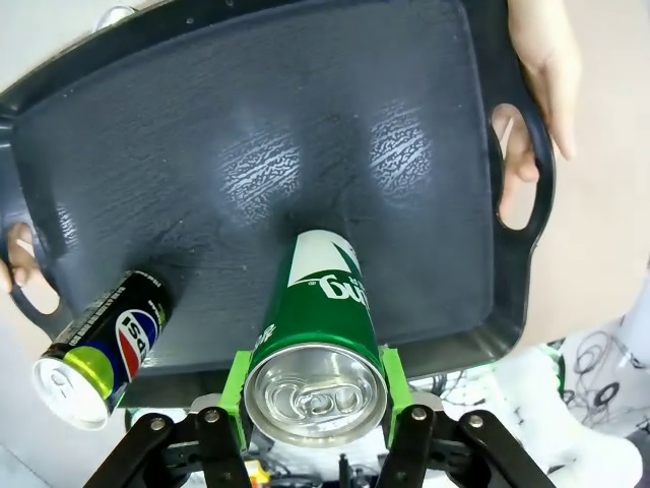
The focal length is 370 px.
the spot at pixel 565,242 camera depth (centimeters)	45
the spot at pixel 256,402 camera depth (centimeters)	11
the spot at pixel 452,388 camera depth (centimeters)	75
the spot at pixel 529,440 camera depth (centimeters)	54
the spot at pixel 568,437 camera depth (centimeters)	48
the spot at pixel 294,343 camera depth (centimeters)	11
